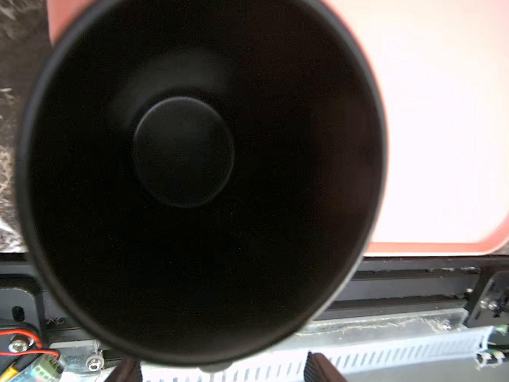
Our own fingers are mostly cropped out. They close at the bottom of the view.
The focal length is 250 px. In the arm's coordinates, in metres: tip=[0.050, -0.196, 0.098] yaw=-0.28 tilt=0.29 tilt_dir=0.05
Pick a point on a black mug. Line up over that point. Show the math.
Black mug: pixel (184, 154)
Going straight down, the gripper lands at: (186, 253)
Offset right in the picture ~ 0.000 m
Offset up in the picture ~ 0.064 m
Picture right, in the arm's axes = (cos(yaw), sin(yaw)) = (cos(-0.28), sin(-0.28)) = (0.961, -0.276)
Picture up, in the arm's axes = (-sin(yaw), cos(yaw)) = (0.276, 0.961)
Move = offset right * picture right + offset up * picture up = 0.000 * (0.961, -0.276) + 0.064 * (0.276, 0.961) = (0.018, 0.062) m
Goal = tip + move = (0.050, -0.196) + (0.018, 0.062) = (0.068, -0.134) m
Length of the move = sqrt(0.018**2 + 0.062**2) = 0.065 m
Lined up to begin with (within 0.02 m)? 0.065 >= 0.02, so no
